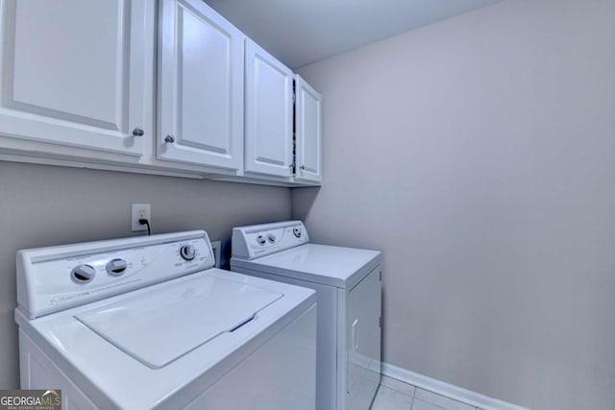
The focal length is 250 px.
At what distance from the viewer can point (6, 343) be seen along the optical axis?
2.73 ft

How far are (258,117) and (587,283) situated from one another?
78.2 inches

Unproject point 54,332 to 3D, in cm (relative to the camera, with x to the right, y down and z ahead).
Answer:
(-66, 33, 65)

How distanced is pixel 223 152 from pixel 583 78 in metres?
1.91

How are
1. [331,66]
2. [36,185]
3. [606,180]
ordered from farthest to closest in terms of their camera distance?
[331,66] > [606,180] > [36,185]

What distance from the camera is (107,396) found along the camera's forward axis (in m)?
0.45

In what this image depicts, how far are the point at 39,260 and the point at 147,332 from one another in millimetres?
440

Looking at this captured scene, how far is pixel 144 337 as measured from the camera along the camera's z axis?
0.63 meters

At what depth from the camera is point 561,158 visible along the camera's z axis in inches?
53.9

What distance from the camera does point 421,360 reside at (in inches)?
69.4

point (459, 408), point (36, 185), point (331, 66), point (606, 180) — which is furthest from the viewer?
point (331, 66)

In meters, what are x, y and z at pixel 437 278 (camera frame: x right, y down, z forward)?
(0.89, 0.50, 1.70)

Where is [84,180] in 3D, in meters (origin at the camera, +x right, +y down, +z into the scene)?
(-0.89, -0.10, 1.00)

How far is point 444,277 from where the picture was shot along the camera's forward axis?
1681 mm

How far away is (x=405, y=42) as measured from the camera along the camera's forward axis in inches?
70.4

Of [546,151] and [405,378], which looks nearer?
[546,151]

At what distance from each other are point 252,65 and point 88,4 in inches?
28.6

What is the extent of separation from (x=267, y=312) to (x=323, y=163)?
1543 millimetres

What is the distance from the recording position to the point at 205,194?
4.95 ft

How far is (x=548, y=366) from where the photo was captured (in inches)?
55.6

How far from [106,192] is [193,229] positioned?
46 centimetres

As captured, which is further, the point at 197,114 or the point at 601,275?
the point at 601,275
